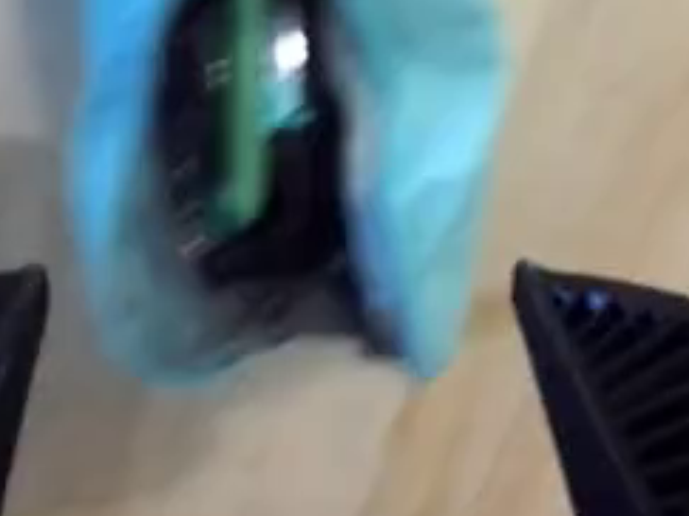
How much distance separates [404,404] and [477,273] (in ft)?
0.188

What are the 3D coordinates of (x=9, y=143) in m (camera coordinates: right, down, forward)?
(-0.105, -0.036, 0.317)

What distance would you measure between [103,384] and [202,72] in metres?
0.125

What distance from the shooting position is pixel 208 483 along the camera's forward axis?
38.6 centimetres

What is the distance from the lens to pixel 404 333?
0.942 feet

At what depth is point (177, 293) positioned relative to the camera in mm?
300

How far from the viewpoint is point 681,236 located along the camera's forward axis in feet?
1.266

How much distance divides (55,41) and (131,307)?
9.1 cm

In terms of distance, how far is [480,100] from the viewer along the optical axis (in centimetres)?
27.3

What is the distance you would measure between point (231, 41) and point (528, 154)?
0.119 meters

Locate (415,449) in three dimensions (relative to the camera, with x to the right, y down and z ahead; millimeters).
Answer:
(26, 72, 400)

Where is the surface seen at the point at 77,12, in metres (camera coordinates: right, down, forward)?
(-0.080, -0.074, 0.305)

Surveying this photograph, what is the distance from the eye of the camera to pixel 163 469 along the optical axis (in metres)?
0.379

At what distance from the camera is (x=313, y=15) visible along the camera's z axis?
294 mm

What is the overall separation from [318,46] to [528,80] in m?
0.085

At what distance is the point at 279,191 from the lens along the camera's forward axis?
320 millimetres

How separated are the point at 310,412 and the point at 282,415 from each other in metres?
0.011

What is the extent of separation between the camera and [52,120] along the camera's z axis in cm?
31.7
